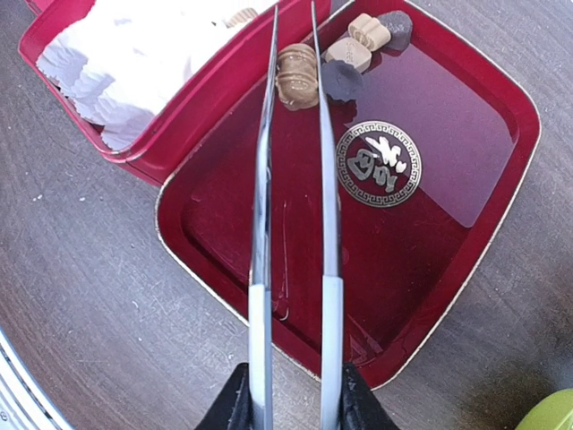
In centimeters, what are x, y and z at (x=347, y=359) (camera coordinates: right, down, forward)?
(3.3, 8.6, 16.2)

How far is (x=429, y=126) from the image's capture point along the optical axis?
0.596ft

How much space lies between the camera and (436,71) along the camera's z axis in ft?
0.619

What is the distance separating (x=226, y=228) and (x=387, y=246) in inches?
3.72

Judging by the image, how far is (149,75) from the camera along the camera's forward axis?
0.554ft

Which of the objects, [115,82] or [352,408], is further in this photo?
[115,82]

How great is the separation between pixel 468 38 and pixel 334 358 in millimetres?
262

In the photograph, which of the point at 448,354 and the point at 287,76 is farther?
the point at 448,354

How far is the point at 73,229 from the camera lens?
0.181m

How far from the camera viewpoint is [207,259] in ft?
0.566

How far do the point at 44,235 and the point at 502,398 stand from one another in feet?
1.188

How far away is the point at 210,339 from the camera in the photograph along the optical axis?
0.167 m

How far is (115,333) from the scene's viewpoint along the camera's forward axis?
0.169 metres

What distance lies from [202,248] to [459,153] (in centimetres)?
17.5

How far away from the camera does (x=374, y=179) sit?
17.7 cm

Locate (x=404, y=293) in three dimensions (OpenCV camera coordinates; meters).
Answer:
(0.067, 0.047, 0.166)

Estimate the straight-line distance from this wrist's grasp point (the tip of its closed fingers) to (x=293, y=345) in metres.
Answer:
0.064

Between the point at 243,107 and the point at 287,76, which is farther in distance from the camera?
the point at 243,107

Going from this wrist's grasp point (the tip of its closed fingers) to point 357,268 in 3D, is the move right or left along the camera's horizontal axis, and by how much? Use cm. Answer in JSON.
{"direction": "right", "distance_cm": 3.7}

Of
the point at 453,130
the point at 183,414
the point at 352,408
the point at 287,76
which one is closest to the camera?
the point at 352,408

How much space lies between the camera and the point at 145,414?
0.522ft

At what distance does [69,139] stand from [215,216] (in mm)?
145

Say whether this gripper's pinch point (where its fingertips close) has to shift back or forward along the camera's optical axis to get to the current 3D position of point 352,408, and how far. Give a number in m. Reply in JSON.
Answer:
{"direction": "back", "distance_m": 0.026}

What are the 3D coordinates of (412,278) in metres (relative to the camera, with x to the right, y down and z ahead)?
(0.072, 0.039, 0.168)

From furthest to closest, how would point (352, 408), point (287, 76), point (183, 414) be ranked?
point (183, 414)
point (287, 76)
point (352, 408)

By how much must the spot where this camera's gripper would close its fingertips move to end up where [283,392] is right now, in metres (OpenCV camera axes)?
(-0.006, 0.053, 0.069)

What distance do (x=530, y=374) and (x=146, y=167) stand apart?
290 mm
